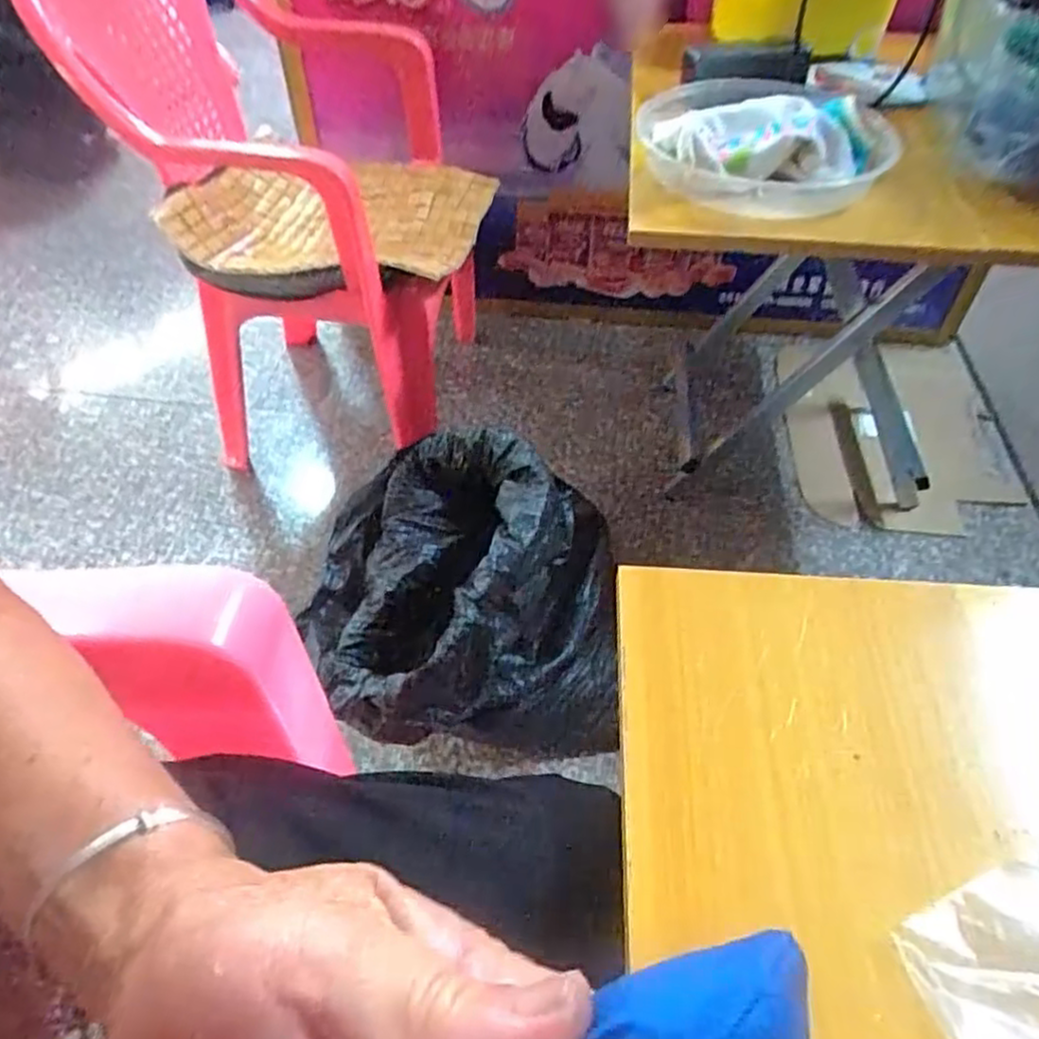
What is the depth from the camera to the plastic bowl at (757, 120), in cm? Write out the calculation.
Edge pixels: (639, 145), (901, 145)
Physical span parallel to the image plane ≈ 25.0 cm
Apparent span = 901 - 639 = 262 px
Focal length ≈ 730 px
Depth = focal length · physical span / apparent span = 730 · 25.0 / 262 = 69.7 cm
